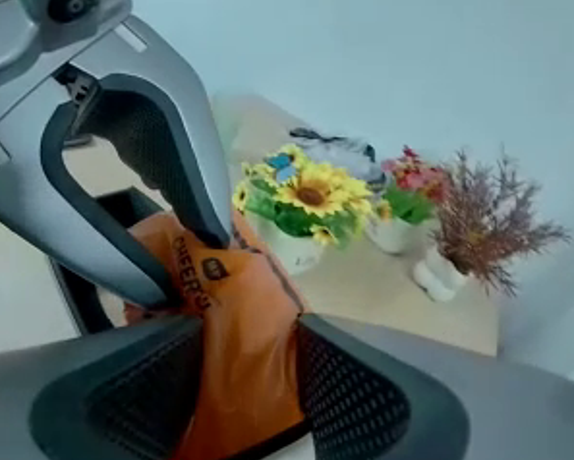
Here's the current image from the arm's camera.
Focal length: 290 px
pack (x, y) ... (x=238, y=350)
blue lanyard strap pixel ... No blue lanyard strap visible
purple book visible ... NO
